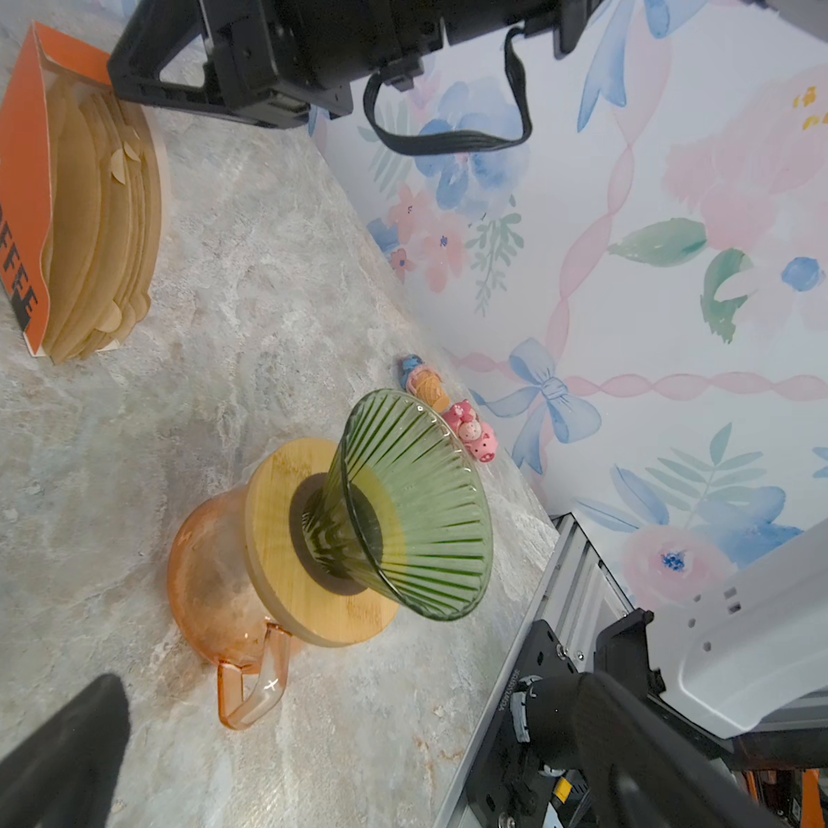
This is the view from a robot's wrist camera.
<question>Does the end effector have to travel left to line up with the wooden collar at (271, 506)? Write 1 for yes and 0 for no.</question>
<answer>1</answer>
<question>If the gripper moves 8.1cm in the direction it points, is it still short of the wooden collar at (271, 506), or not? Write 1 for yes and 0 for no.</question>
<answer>1</answer>
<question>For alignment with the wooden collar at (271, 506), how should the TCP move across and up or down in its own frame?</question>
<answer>3.8cm left, then 4.2cm down</answer>
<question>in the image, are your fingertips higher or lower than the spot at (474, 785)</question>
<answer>higher</answer>
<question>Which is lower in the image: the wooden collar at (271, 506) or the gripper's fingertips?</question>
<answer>the gripper's fingertips</answer>
